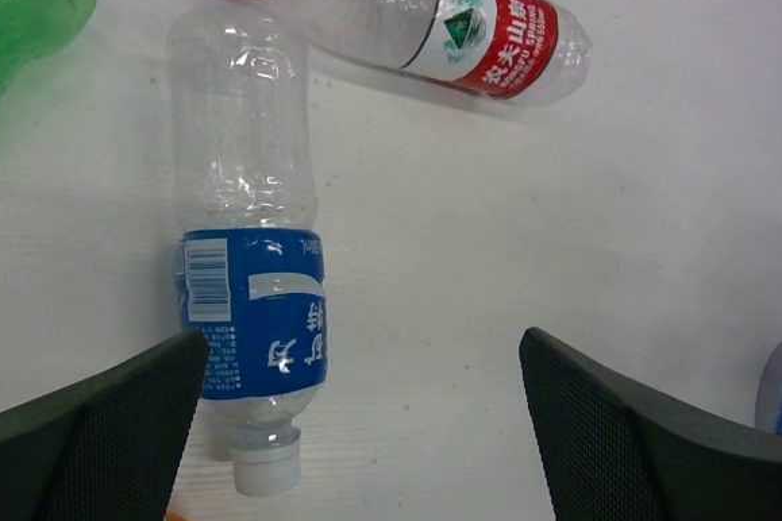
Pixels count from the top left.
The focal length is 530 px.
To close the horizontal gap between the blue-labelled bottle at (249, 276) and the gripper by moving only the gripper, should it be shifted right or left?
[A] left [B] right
[A] left

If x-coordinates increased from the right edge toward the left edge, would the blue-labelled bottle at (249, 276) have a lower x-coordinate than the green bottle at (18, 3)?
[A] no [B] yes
[B] yes

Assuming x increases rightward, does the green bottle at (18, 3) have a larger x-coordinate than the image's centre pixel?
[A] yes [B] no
[B] no

